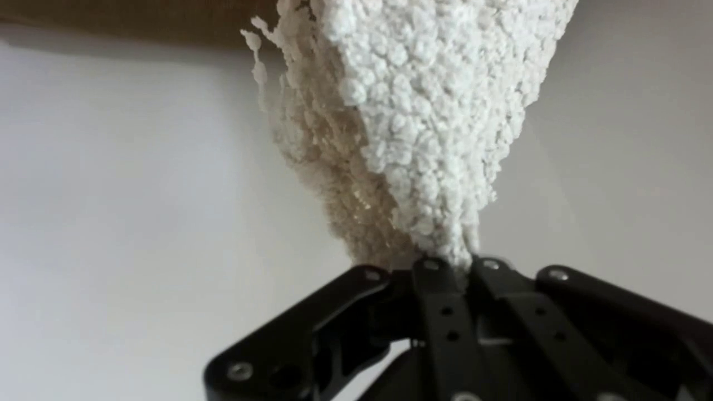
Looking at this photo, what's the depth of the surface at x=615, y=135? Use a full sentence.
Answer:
From the viewpoint of this photo, the surface at x=615, y=135 is 644 mm away.
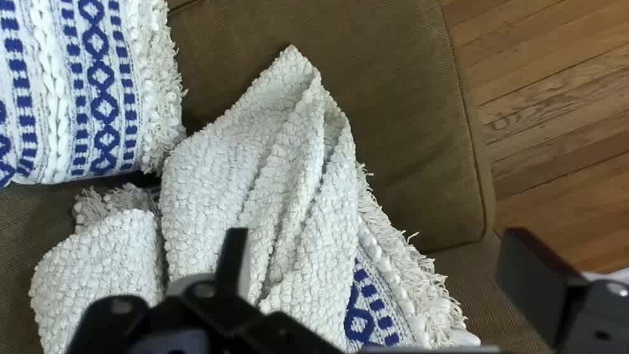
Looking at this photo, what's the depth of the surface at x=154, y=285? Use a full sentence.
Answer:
From the viewpoint of this photo, the surface at x=154, y=285 is 535 mm away.
